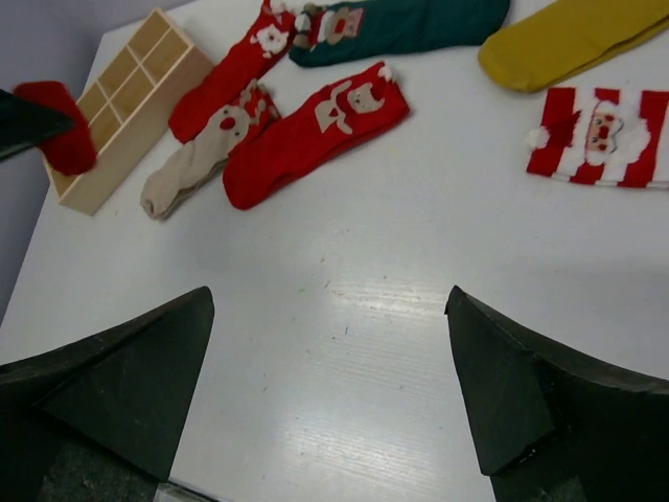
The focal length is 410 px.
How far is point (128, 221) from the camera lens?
0.60m

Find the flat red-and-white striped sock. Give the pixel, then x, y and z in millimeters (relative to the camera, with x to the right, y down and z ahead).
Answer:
[596,135], at (209, -93, 335)

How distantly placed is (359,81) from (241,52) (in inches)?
8.45

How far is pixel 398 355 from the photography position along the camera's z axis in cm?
37.1

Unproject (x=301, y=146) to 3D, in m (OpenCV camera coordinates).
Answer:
(-0.048, -0.117, 0.472)

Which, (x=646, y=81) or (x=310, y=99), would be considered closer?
(x=646, y=81)

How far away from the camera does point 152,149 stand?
633mm

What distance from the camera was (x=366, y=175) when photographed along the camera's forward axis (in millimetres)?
441

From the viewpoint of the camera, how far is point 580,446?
0.213ft

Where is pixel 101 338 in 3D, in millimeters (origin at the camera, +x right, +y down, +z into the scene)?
(-58, 21, 98)

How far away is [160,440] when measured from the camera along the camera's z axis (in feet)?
0.36

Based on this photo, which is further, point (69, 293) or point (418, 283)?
point (69, 293)

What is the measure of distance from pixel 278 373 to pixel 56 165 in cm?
30.1

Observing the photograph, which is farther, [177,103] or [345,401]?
[177,103]

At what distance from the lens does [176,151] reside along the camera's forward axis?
602mm

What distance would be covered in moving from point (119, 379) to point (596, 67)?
43.6 cm

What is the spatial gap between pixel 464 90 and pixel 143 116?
45.4 centimetres

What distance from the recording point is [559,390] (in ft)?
0.23

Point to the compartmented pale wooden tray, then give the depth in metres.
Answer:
[141,126], 0.605 metres
